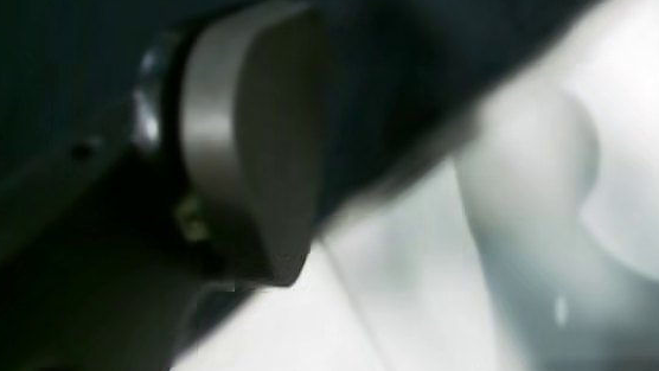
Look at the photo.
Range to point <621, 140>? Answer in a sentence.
In this image, the depth of point <621, 140> is roughly 125 mm.
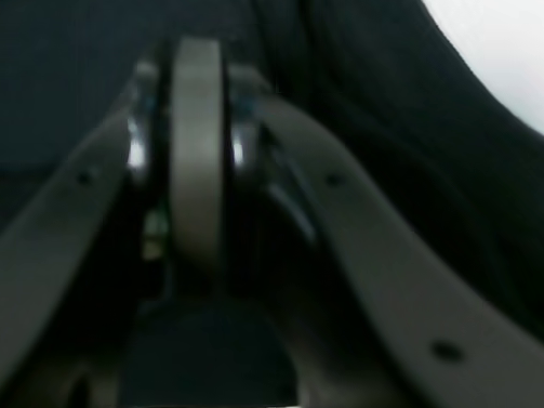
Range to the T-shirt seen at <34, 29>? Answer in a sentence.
In this image, the depth of the T-shirt seen at <34, 29> is roughly 225 mm.
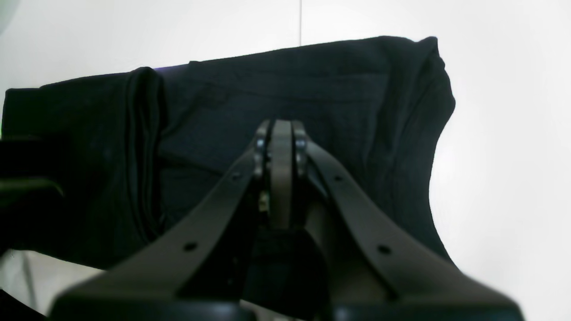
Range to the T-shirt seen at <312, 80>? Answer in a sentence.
In this image, the depth of the T-shirt seen at <312, 80> is roughly 209 mm.
